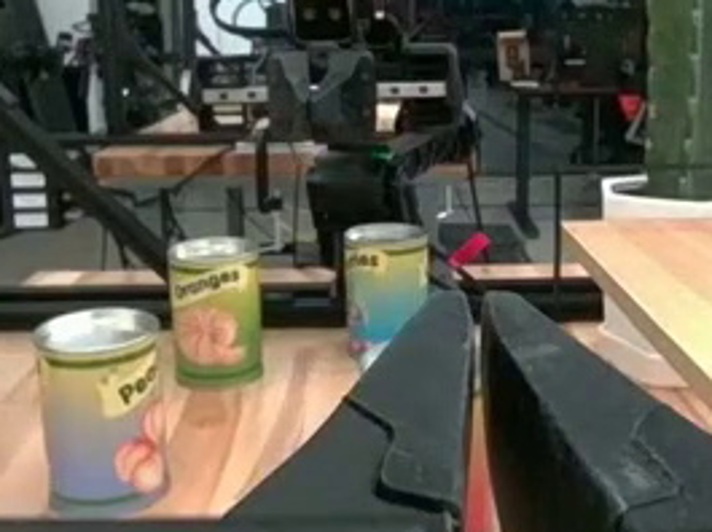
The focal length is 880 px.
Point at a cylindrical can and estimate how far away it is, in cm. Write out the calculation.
Pixel: (95, 342)
Opposite edges: (43, 415), (161, 408)
Size in pixels = √((161 − 43)² + (415 − 408)²) = 118 px
Real size ≈ 6.1 cm
Distance from the camera = focal length × real size / size in pixels = 880 × 6.1 / 118 = 45.5 cm
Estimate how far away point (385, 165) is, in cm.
73.2
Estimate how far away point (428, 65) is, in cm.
62.2
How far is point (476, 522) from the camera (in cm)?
43.5
